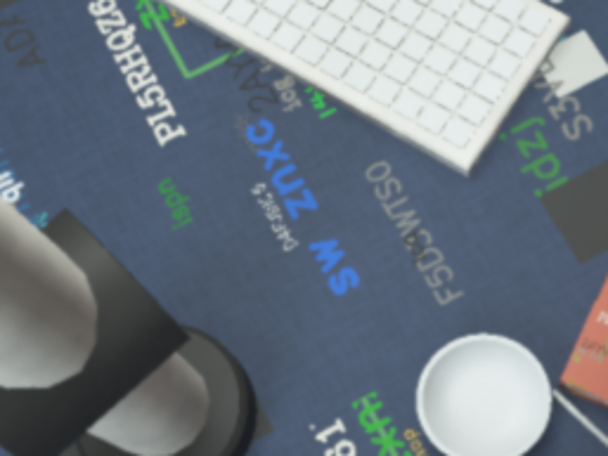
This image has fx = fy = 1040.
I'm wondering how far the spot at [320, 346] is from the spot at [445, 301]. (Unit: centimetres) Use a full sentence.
The spot at [320, 346] lies at a distance from the spot at [445, 301] of about 8.3 cm.
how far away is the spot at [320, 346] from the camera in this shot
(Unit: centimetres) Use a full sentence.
From the look of it, the spot at [320, 346] is 65.1 cm from the camera.
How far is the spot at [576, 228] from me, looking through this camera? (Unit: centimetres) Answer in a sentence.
The camera's distance to the spot at [576, 228] comes out to 65.2 cm.
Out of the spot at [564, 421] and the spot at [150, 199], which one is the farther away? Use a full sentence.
Seen from the camera, of the spot at [564, 421] and the spot at [150, 199] the further one is the spot at [150, 199].
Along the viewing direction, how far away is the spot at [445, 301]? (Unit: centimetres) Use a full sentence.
In camera coordinates, the spot at [445, 301] has a depth of 64.8 cm.
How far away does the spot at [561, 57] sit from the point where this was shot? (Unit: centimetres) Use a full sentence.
The camera sees the spot at [561, 57] at a depth of 69.7 cm.
